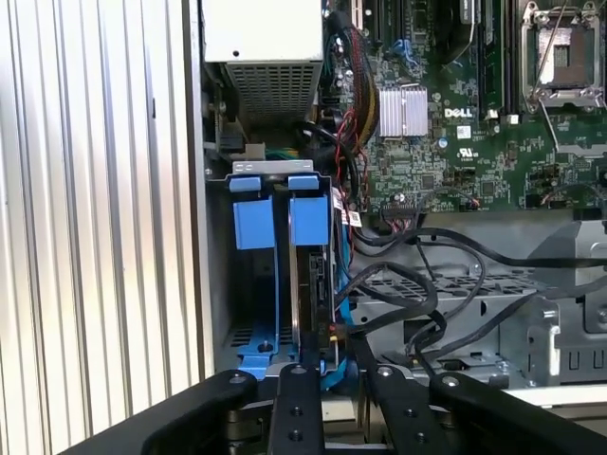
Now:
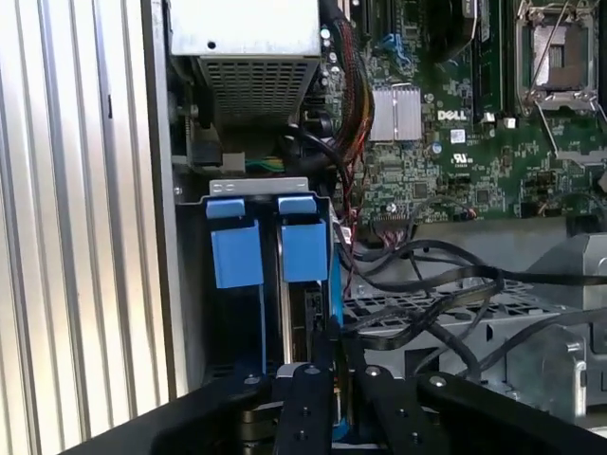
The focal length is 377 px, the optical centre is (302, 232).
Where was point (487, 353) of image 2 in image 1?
[479, 325]
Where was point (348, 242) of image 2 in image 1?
[356, 225]
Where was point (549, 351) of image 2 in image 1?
[532, 320]
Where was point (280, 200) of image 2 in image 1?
[289, 178]
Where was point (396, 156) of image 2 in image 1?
[405, 151]
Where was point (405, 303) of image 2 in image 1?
[410, 284]
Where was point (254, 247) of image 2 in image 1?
[268, 217]
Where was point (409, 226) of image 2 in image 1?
[416, 214]
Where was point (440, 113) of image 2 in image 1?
[447, 111]
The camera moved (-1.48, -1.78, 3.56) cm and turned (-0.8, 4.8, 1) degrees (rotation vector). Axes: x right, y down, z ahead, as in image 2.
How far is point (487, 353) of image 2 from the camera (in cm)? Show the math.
Same point in image 1: (479, 325)
Lens distortion: small
With the camera's turn undone = (479, 325) rotated by (0.8, -4.8, -1) degrees = (443, 314)
Shift in x = 443 − 487 = -44 px
Pixels from centre = 443 − 302 = 141 px
Depth = (focal length × move right − pixels from centre × move ahead) ÷ shift = (377 × (-1.48) − 141 × 3.56) ÷ (-44) = (-557.96 − 501.96) ÷ (-44) = -1059.92 ÷ (-44) = 24.1 cm
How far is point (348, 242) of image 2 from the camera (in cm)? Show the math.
Same point in image 1: (356, 225)
Lens distortion: small
With the camera's turn undone = (356, 225) rotated by (0.8, -4.8, -1) degrees = (324, 219)
Shift in x = 324 − 348 = -24 px
Pixels from centre = 324 − 302 = 22 px
Depth = (focal length × move right − pixels from centre × move ahead) ÷ shift = (377 × (-1.48) − 22 × 3.56) ÷ (-24) = (-557.96 − 78.32) ÷ (-24) = -636.28 ÷ (-24) = 26.5 cm
